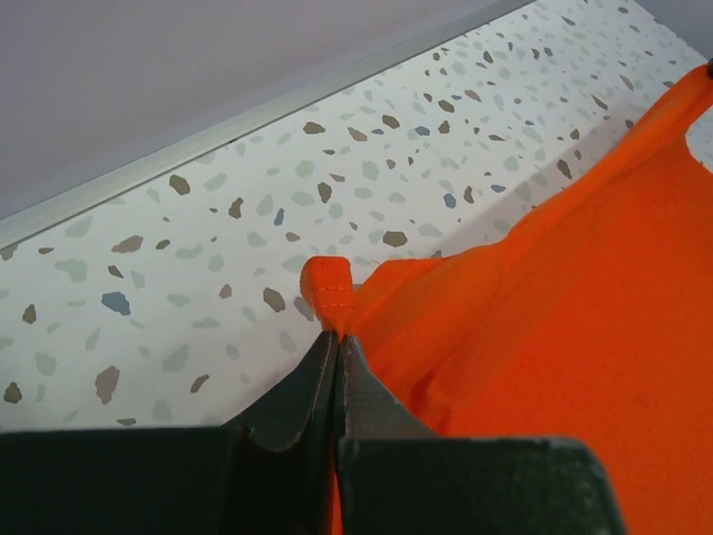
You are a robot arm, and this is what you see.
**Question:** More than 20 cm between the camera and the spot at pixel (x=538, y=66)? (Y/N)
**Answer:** Y.

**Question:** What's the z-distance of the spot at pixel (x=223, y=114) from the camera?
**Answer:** About 37.6 cm from the camera.

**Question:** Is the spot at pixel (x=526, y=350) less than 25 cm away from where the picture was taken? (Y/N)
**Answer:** N.

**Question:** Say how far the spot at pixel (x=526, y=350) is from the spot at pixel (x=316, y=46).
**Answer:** It's about 32.4 cm.

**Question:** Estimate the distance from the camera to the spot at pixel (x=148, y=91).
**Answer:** Estimated at 30.7 cm.

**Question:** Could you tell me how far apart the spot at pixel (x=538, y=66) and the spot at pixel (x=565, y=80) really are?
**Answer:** Around 3.7 cm.

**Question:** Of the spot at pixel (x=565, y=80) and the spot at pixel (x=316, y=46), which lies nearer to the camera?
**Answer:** The spot at pixel (x=316, y=46) is the nearer one.

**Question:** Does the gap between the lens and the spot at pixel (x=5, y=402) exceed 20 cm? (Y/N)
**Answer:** Y.

